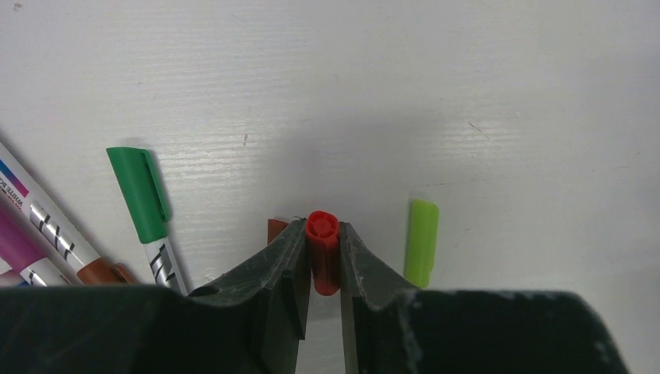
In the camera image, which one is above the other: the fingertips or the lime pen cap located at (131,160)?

the lime pen cap located at (131,160)

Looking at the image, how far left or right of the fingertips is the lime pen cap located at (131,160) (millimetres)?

left: 78 millimetres

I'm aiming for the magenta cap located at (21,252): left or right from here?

left

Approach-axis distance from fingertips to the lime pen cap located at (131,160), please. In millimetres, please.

14 millimetres

